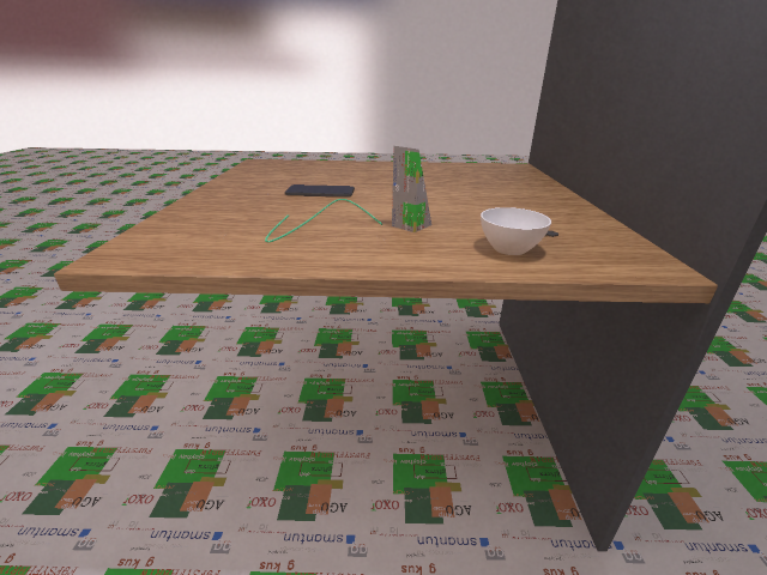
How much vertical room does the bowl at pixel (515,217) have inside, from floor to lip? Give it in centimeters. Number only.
5
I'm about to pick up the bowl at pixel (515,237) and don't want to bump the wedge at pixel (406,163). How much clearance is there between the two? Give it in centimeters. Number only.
11
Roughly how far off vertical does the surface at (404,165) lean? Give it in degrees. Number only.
0
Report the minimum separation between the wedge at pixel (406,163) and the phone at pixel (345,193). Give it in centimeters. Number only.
20
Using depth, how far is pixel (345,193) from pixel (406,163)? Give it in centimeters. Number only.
27
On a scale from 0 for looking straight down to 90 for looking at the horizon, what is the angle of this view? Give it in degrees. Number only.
62
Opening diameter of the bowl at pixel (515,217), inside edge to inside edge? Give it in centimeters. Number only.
10
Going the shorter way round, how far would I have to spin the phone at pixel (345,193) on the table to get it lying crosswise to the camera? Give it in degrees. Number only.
3
